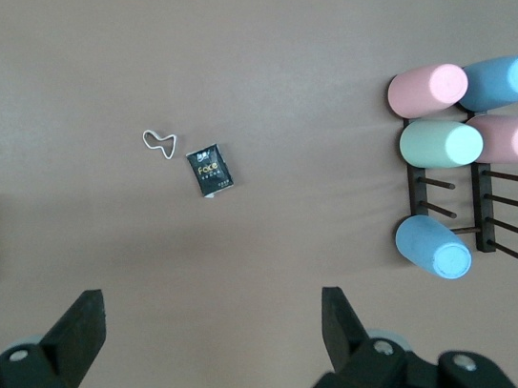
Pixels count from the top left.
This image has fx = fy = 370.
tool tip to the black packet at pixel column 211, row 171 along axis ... 17.1in
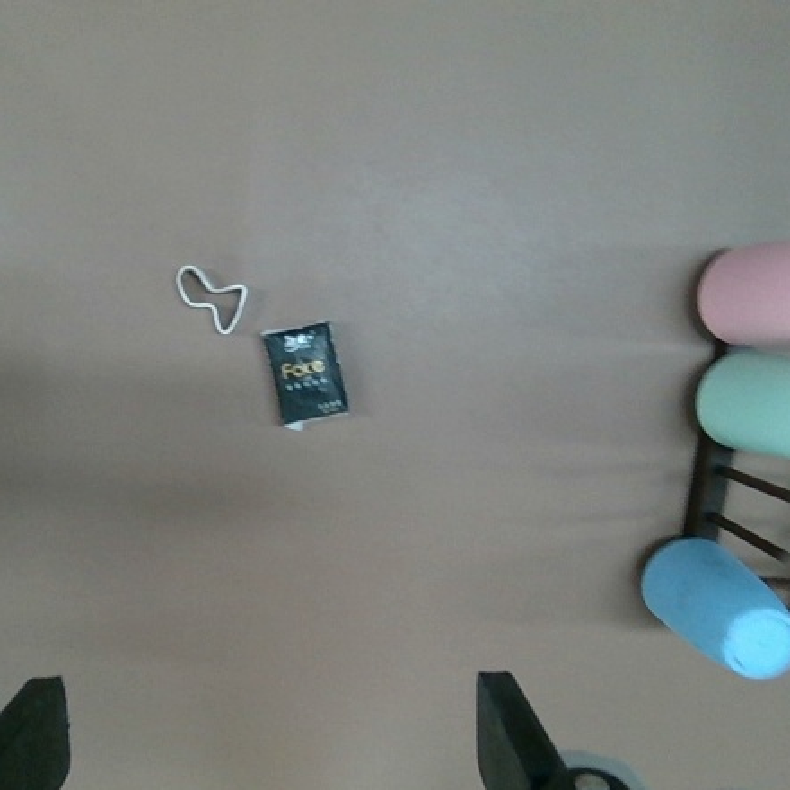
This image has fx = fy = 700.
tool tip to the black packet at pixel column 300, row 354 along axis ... 14.9in
